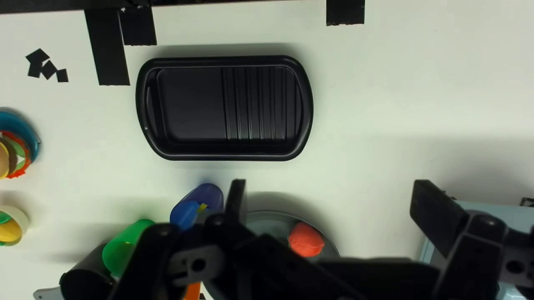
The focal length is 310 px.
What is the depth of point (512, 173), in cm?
47.0
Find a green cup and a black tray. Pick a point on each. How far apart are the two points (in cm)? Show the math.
Green cup: at (117, 251), depth ≈ 50.0 cm
Black tray: at (225, 106), depth ≈ 46.6 cm
Gap across the image ≈ 29.3 cm
Depth gap = 50.0 − 46.6 = 3.4 cm
Distance = √(gap across the image² + depth gap²) = √(29.3² + 3.4²) = 29.5 cm
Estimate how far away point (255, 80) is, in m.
0.446
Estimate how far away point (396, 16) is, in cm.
40.5
